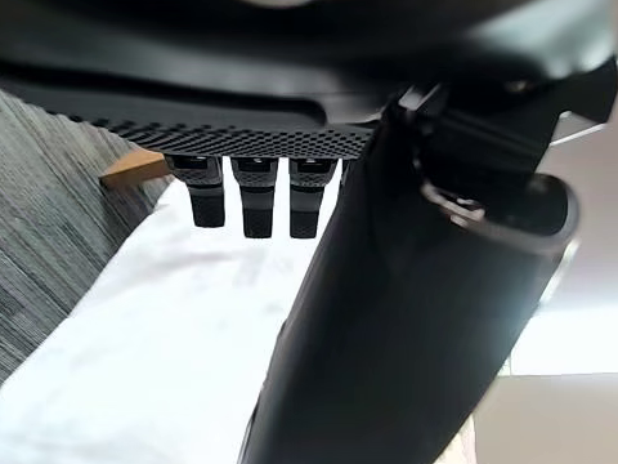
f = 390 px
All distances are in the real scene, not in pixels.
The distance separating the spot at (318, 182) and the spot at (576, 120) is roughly 102 mm.
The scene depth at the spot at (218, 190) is 180 mm.
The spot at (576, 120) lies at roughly 65 mm from the camera.
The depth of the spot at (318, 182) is 159 mm.
